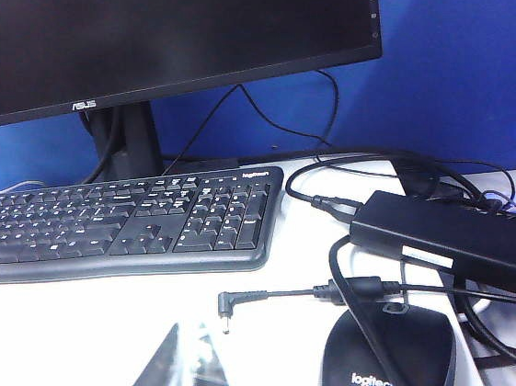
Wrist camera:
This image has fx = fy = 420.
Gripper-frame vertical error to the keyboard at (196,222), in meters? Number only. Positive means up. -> -0.174
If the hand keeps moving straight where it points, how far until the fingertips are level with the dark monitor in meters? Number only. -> 0.376
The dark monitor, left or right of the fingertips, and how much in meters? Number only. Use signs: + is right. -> -0.180
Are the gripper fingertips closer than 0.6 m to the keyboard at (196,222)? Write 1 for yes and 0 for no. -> 1
